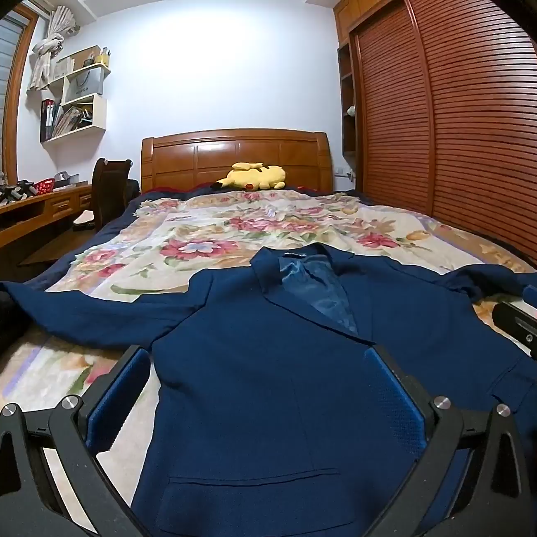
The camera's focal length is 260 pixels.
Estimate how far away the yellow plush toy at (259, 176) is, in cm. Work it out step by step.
True size: about 39.5 cm
Endpoints: (226, 175), (286, 177)
Size in pixels = sqrt((286 - 226)^2 + (177 - 175)^2) = 60 px
Distance from the camera = focal length * true size / size in pixels = 260 * 39.5 / 60 = 171.2 cm
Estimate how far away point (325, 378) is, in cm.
22.0
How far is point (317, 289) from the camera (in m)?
0.414
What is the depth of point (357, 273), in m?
0.451
